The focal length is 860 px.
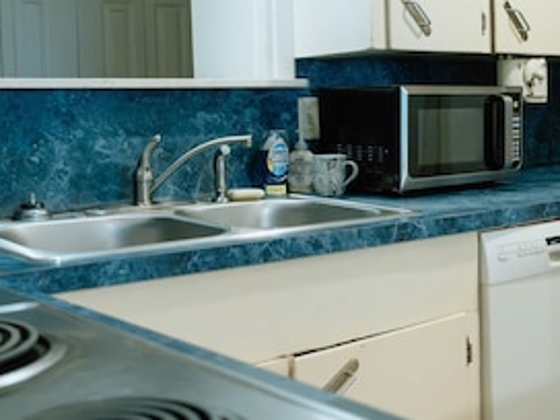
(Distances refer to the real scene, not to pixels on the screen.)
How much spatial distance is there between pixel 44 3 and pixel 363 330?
252 cm

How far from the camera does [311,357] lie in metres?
1.65

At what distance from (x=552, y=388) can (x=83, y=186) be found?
122cm

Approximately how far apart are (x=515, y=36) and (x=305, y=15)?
0.61 m

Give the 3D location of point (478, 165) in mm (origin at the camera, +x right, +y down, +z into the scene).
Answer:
(536, -118, 2274)

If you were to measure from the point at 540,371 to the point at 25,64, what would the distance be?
2.50 meters

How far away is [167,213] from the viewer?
2011 millimetres

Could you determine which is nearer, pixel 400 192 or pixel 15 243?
pixel 15 243

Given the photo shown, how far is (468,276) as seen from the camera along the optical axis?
1.90 meters

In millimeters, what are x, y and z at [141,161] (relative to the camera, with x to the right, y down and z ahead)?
(-328, -118, 2111)

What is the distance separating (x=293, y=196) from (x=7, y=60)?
1880mm

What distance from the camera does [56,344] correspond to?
0.87 metres

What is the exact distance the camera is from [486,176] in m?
2.28

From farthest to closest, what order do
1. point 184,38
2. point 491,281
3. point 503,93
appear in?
point 184,38 → point 503,93 → point 491,281

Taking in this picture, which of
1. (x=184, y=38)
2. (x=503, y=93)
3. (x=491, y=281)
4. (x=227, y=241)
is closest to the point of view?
(x=227, y=241)

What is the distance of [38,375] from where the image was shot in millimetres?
782

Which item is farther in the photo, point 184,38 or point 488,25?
point 184,38

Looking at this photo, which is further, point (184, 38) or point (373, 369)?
point (184, 38)

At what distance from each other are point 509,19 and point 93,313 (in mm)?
1707

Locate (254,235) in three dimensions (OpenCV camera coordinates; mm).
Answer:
(-44, 46, 1608)

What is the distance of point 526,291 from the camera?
6.53ft

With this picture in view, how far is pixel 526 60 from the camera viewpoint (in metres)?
2.54

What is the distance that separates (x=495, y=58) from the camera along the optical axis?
2785 mm
